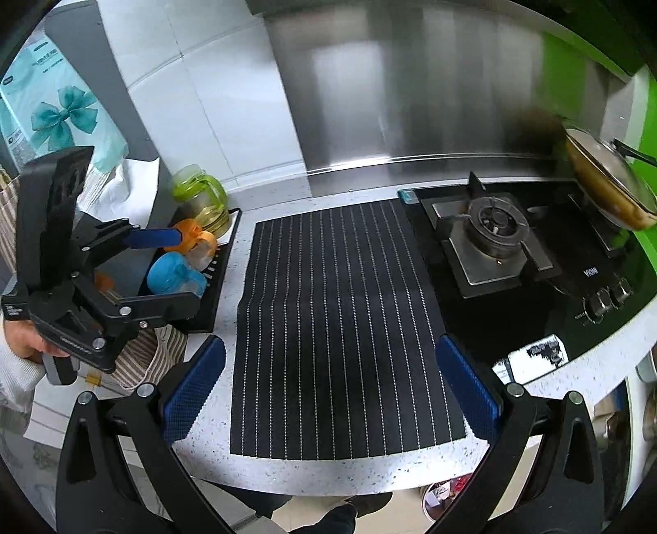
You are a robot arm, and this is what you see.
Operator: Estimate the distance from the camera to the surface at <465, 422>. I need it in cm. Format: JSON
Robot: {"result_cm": 22.8}
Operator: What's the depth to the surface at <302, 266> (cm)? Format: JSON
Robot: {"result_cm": 41.9}
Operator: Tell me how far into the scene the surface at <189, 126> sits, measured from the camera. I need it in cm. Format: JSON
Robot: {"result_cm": 37.9}
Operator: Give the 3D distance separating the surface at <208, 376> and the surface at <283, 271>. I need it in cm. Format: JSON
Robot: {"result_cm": 33.3}
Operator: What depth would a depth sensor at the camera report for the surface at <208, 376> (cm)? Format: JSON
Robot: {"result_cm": 8.9}
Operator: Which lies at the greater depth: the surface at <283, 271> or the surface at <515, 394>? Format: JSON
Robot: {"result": "surface at <283, 271>"}
